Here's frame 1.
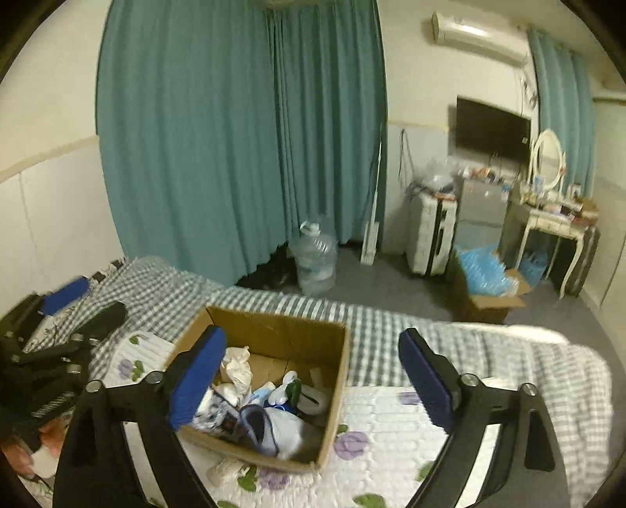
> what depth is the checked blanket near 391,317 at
0.43 m
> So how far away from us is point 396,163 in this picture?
1.73 m
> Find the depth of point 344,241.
2.21 m
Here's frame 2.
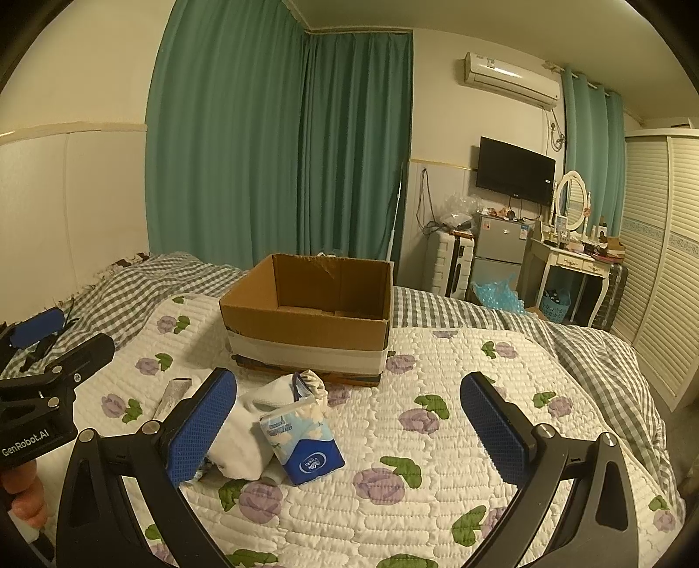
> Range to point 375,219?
2.21 m
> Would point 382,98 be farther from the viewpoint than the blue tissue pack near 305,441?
yes
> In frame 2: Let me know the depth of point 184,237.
1.02 m
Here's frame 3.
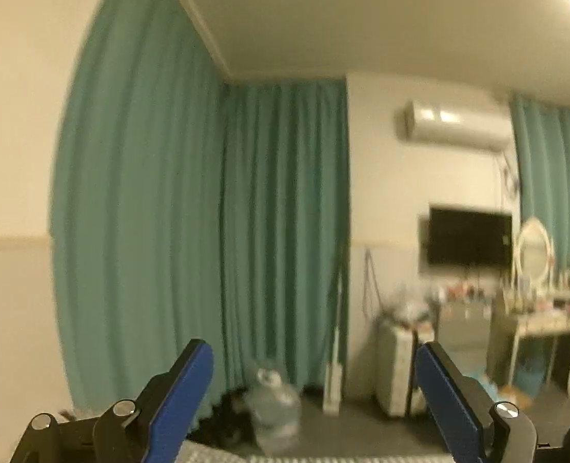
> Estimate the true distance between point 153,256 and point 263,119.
1.47 m
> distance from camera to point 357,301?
2.13 m
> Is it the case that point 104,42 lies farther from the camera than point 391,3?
no
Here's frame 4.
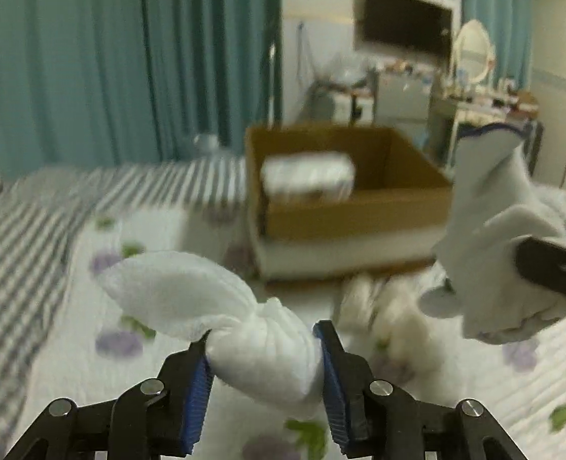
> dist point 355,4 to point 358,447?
2.35 m
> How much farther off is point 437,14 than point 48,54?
0.97 m
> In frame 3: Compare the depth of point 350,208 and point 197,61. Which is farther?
point 350,208
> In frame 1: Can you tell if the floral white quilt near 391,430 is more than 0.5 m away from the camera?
no
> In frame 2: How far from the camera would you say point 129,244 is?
0.66 m
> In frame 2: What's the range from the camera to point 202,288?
0.53 m
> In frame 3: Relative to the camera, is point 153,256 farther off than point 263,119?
no
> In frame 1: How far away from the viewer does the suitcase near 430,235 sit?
1.50 m
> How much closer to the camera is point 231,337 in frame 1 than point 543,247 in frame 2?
1.27 m
